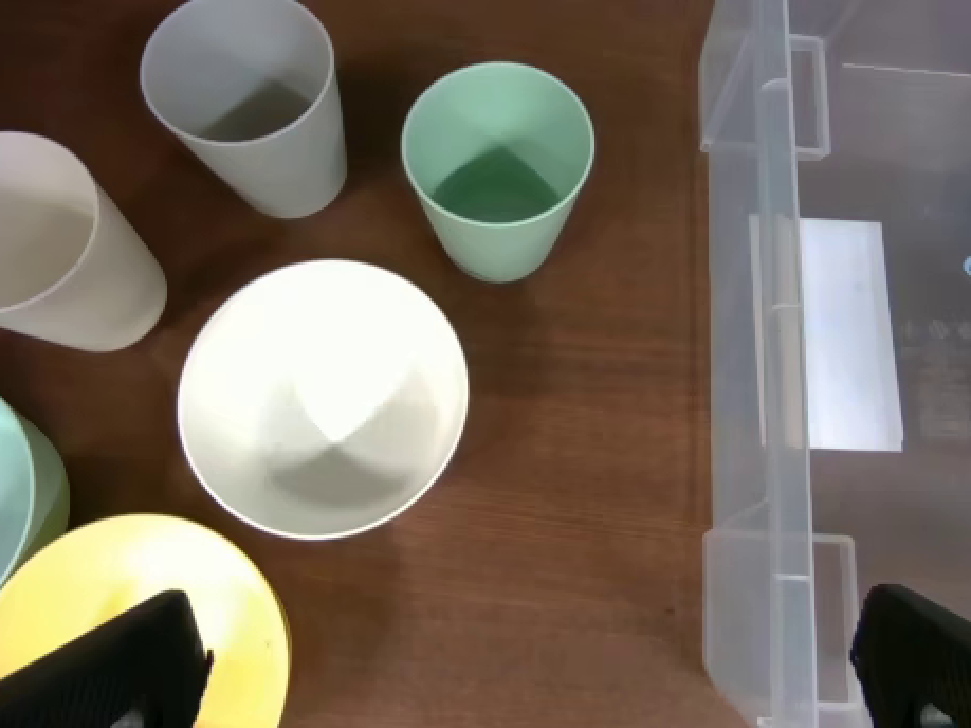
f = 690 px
Camera view: the white bowl at (326,379) left or right of the gripper? Tell me briefly. Answer: For the white bowl at (326,379), it's left.
Horizontal alignment with the yellow bowl at (134,557) requires moving which way, left or right? Tell me briefly. Answer: Left, no doubt.
If I want the jaws centered on the green cup at (500,140) vertically in the wrist view, how far up or down do I go, in cm? A rough figure will do. Tell me briefly. Answer: Around 3 centimetres up, I think.
Determine the displacement, expressed in the gripper frame, that brings the fingertips to the white cup at (235,64). Measure in cm. A rough figure will do. Tell me briefly. Answer: It's 14 centimetres to the left, 7 centimetres up and 28 centimetres forward.
Along the tool's pointing axis, how far past the tip is the white bowl at (326,379), in cm? A rough figure will do. Tell me briefly. Answer: Something like 23 centimetres.
What's the forward offset of the green cup at (500,140) from the fingertips along the tool axis, in cm? A rough figure will do. Tell me briefly. Answer: Roughly 28 centimetres.
how much to nudge the hand left or right for the green cup at (500,140)
Measure in cm. A rough figure will do. Tell me briefly. Answer: Close to 2 centimetres to the left.
